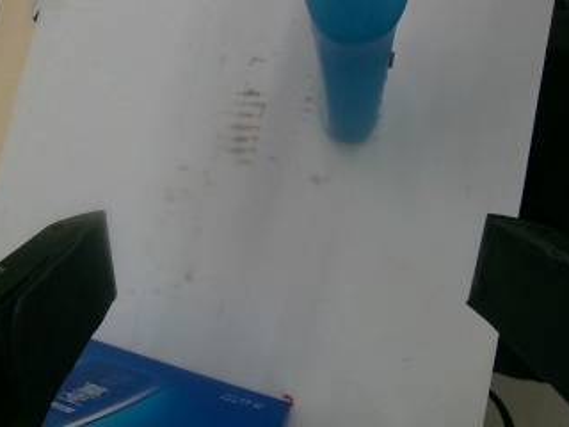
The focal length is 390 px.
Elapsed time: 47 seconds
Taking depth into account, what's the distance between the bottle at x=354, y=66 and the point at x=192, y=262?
Around 22.0 cm.
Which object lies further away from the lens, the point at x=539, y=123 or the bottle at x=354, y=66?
The point at x=539, y=123.
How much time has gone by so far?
The elapsed time is 47 seconds.
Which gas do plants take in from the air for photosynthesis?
Carbon dioxide
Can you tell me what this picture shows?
A white surface with brownish marks, a light blue container standing near the top, a dark blue box or booklet at the bottom left, and a dark gripper jaw on each side.
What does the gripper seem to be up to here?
Possibly reaching for an object
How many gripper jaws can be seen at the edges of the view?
Two
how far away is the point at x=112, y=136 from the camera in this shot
Around 37.6 cm.
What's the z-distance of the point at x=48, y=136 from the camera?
Around 38.7 cm.
